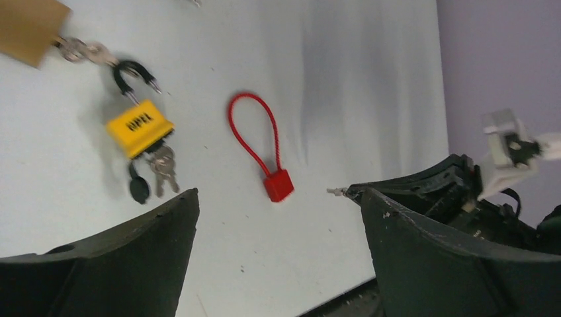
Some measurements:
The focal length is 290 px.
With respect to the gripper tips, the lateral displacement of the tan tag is 0.186 m to the left.
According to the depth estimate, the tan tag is 0.212 m from the camera.
